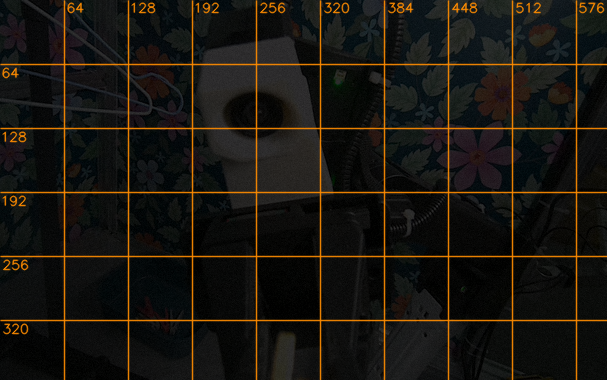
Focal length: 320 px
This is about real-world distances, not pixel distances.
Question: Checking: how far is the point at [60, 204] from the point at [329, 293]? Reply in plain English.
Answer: 90.6cm or so.

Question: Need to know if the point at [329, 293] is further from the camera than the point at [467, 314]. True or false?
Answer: False.

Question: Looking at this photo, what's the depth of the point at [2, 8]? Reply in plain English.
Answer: The point at [2, 8] sits about 52.1cm away.

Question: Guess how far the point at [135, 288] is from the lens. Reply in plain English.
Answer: About 76.3cm from the camera.

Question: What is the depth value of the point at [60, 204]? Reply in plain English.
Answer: Roughly 78.9cm.

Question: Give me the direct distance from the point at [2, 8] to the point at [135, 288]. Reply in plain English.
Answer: Estimated: 57.9cm.

